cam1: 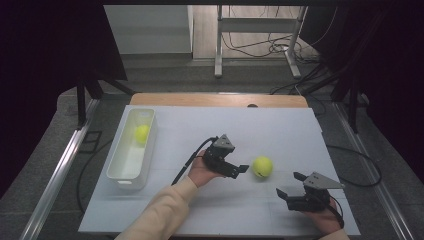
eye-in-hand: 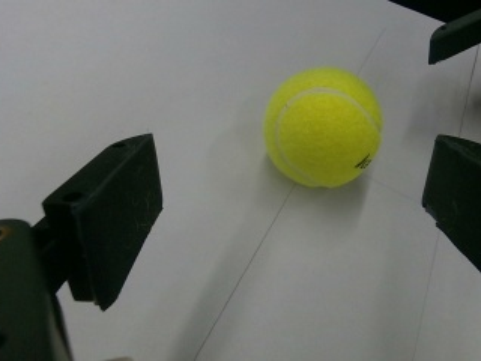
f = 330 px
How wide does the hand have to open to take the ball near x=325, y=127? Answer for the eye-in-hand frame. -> Around 2.4 in, I'd say.
